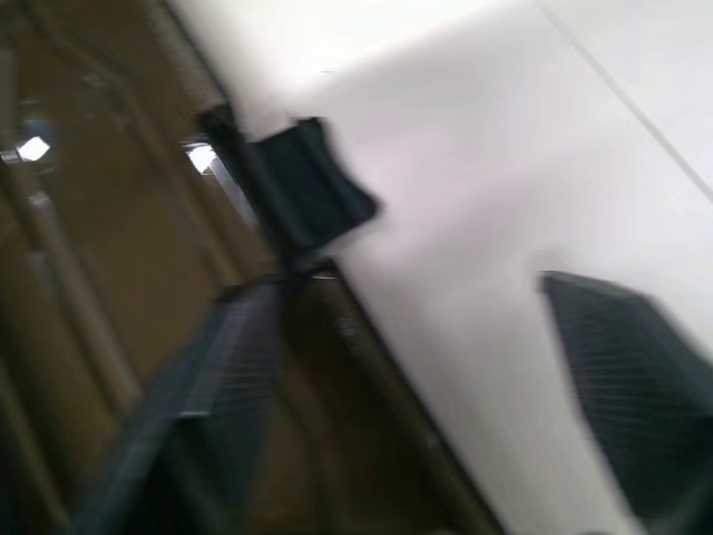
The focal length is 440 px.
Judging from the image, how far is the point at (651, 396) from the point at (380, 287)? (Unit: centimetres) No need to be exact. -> 7 cm
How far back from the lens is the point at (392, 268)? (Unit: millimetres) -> 122 mm
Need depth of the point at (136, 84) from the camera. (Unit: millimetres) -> 131 mm
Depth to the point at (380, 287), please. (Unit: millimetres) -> 120 mm
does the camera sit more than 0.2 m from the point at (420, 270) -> nope
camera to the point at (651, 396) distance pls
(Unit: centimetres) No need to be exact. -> 7 cm
